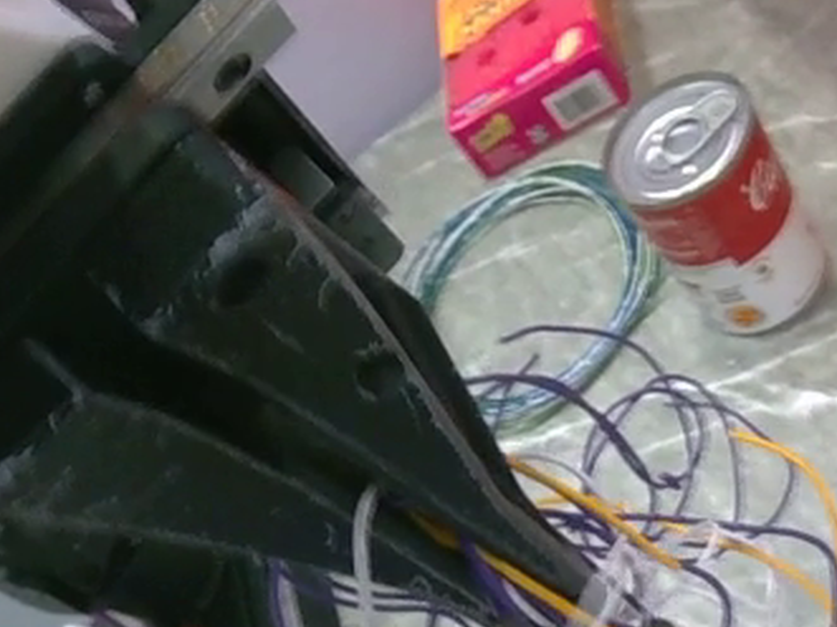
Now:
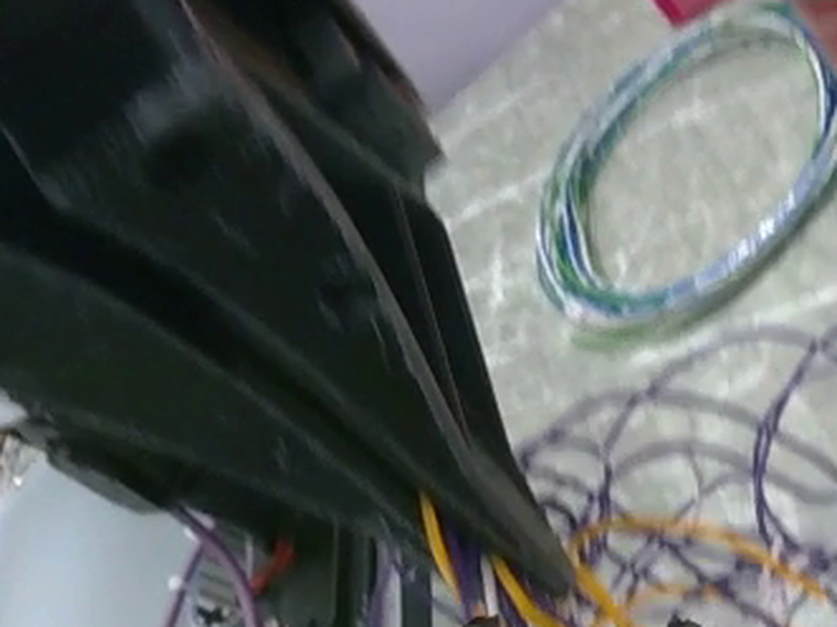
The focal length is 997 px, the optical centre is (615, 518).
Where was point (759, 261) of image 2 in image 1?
[595, 369]
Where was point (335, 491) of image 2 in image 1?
moved
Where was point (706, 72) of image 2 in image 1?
[521, 217]
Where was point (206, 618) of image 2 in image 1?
out of view
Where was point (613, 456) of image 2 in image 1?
hidden
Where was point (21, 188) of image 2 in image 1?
moved
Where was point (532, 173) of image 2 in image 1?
hidden
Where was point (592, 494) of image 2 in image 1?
hidden
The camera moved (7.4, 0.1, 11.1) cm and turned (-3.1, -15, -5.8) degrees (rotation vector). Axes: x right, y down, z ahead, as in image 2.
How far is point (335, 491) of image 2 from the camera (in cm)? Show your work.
In image 1: it moved, so can't triangulate
Estimated depth ~ 15.6 cm
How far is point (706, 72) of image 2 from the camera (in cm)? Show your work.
In image 1: (521, 217)
Lens distortion: small
With the camera's turn undone = (521, 217) rotated by (3.1, 15, 5.8) degrees = (819, 157)
Disparity in x = 819 - 706 = 113 px
Pixels from centre = 819 - 615 = 204 px
Depth = (focal length * move right - pixels from centre * move ahead) / disparity = (997 * 7.4 - 204 * 11.1) / 113 = (7377.8 - 2264.4) / 113 = 5113.4 / 113 = 45.3 cm
